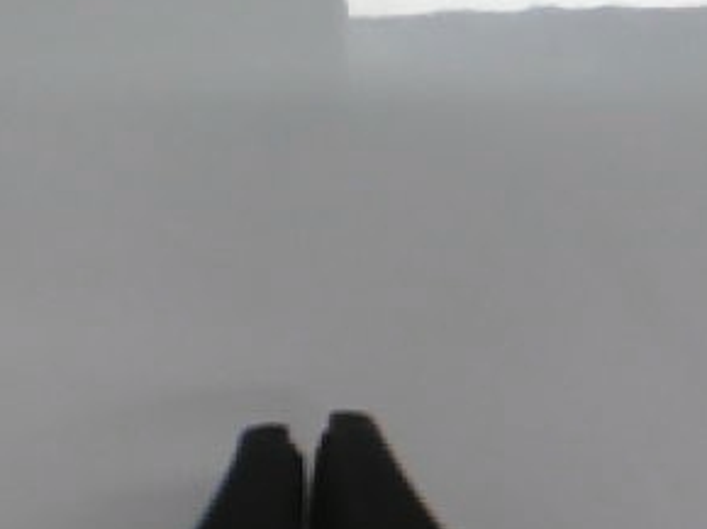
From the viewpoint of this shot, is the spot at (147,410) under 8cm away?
No.
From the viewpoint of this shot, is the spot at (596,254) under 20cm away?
Yes.
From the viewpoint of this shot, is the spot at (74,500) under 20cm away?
Yes.
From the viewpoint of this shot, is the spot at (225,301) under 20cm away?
Yes.
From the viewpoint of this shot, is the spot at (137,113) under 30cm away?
Yes.
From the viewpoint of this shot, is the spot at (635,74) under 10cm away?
No.
